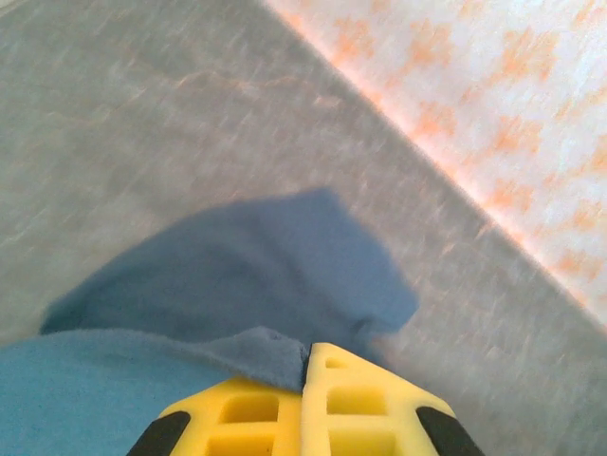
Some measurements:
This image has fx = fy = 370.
What distance separates point column 168, row 25 from the camera? I need it in inches. No need to be exact.
16
How much greater is the camera distance to point column 297, row 83 than to point column 44, row 33? I need it in inches. No need to be exact.
4
Depth check: is point column 51, row 107 in front of point column 563, row 391 from the camera's point of view?
yes
Point column 174, row 14 nearer to the lens than point column 479, row 286?
yes
